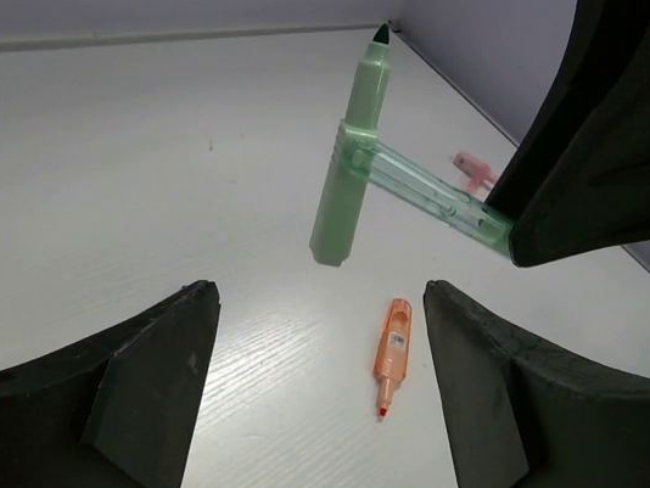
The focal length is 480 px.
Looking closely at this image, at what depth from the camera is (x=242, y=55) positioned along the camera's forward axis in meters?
0.630

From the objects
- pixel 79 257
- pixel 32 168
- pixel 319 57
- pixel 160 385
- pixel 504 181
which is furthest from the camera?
pixel 319 57

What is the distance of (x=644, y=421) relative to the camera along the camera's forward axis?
1.78 inches

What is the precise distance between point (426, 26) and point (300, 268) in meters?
0.610

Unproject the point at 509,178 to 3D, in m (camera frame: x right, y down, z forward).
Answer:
(0.068, -0.024, 0.174)

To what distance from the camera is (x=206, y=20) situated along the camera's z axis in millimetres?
657

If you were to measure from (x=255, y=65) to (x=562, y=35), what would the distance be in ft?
1.456

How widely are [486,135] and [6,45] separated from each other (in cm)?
61.4

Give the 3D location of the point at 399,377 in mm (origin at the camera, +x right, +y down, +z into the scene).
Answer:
(63, 112, 398)

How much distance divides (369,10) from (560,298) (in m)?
0.586

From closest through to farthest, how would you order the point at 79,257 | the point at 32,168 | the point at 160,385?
the point at 160,385 < the point at 79,257 < the point at 32,168

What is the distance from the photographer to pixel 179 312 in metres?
0.115

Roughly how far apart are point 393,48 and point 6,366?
2.293 ft

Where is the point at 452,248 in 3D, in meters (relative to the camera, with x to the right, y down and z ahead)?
(0.142, 0.005, 0.528)

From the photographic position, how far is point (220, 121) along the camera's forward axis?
0.535 meters

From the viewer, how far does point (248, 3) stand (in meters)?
0.674

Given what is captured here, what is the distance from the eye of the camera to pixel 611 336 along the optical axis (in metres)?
0.526

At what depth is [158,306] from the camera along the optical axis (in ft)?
0.392

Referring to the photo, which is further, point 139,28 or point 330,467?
point 139,28

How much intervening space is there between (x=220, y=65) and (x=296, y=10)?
0.691 feet

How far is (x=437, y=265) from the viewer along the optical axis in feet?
1.656

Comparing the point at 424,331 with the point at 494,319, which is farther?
the point at 424,331
